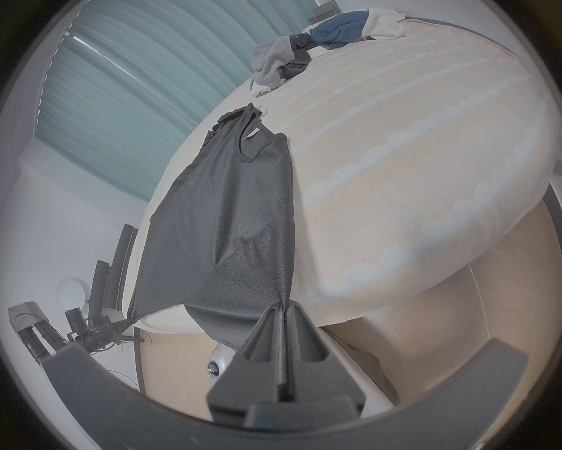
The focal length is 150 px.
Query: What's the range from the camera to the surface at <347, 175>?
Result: Somewhere near 0.119 m.
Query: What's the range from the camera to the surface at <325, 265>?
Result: Somewhere near 0.106 m.
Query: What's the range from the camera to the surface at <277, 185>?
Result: Somewhere near 0.150 m.
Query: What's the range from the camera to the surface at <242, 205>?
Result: Somewhere near 0.176 m.
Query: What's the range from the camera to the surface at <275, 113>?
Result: Somewhere near 0.249 m.
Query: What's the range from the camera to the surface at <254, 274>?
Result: Somewhere near 0.122 m.
